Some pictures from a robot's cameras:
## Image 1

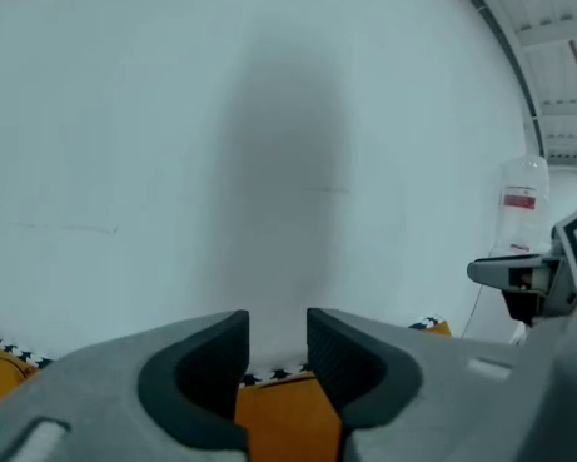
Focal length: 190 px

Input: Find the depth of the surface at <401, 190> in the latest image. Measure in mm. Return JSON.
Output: {"estimate_mm": 376}
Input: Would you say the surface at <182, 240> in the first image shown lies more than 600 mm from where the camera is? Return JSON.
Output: {"estimate": false}
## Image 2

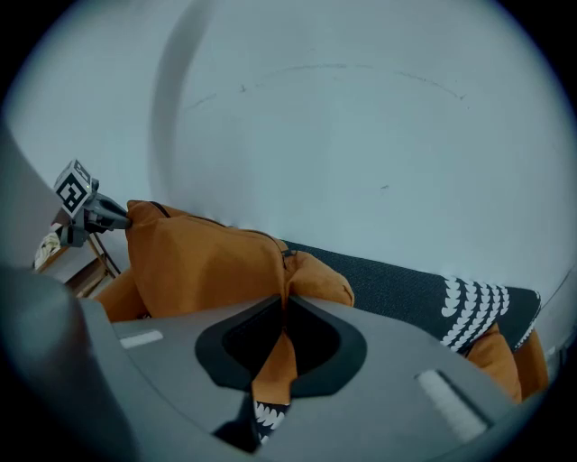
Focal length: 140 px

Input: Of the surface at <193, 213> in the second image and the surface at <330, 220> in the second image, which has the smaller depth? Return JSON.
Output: {"estimate": "surface at <330, 220> in the second image"}
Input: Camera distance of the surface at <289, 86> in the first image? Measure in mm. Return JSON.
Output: {"estimate_mm": 259}
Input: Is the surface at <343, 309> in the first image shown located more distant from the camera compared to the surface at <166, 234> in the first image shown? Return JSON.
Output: {"estimate": true}
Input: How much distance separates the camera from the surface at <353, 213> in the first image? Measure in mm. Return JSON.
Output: {"estimate_mm": 342}
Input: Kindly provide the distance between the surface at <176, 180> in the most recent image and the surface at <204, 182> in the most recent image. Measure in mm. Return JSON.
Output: {"estimate_mm": 149}
